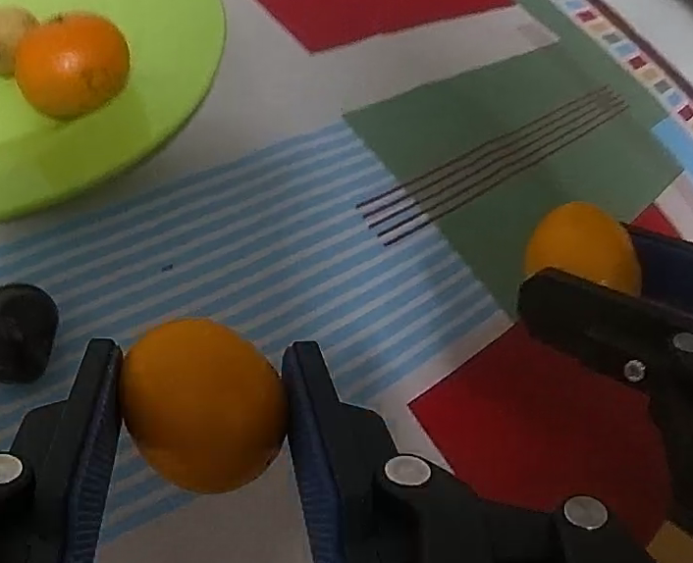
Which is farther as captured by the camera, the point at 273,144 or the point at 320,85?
the point at 320,85

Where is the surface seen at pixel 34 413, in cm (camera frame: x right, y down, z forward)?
(-5.1, 2.4, 9.0)

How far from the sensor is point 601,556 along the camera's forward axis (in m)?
0.069

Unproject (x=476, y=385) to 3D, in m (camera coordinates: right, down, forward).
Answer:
(0.044, 0.035, 0.198)

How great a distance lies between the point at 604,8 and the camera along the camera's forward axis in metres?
0.396

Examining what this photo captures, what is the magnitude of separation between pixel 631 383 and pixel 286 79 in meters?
0.187

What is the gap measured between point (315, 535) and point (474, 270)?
151 millimetres

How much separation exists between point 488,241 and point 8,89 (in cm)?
19.6

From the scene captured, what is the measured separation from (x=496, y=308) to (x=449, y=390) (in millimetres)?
40

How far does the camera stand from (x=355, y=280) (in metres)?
0.204

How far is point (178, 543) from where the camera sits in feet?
0.476

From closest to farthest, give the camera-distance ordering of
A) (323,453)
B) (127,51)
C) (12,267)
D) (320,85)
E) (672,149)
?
1. (323,453)
2. (12,267)
3. (127,51)
4. (320,85)
5. (672,149)

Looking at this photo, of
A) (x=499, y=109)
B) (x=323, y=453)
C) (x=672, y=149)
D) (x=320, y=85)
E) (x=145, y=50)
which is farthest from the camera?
(x=672, y=149)

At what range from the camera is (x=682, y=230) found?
27.9 cm

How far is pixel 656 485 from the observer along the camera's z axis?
19.9 centimetres

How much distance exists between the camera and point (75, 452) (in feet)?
0.259

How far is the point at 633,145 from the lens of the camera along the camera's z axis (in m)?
0.304

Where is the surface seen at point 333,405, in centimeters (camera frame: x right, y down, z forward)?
(-0.2, 2.1, 10.2)

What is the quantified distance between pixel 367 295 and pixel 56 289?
101 millimetres

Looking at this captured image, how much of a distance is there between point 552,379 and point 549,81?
0.585 ft

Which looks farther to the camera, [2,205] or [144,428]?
[2,205]

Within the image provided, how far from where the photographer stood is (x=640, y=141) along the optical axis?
309 mm
